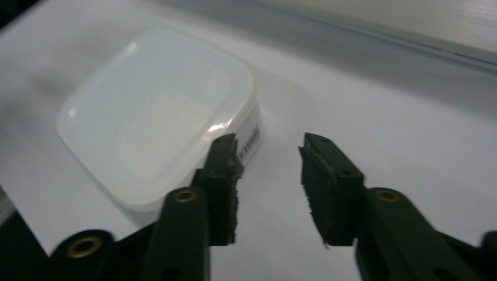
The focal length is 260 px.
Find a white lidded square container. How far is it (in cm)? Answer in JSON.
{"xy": [155, 115], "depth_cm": 16.0}
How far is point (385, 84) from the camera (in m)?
0.207
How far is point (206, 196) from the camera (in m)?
0.074
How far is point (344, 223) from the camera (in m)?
0.076
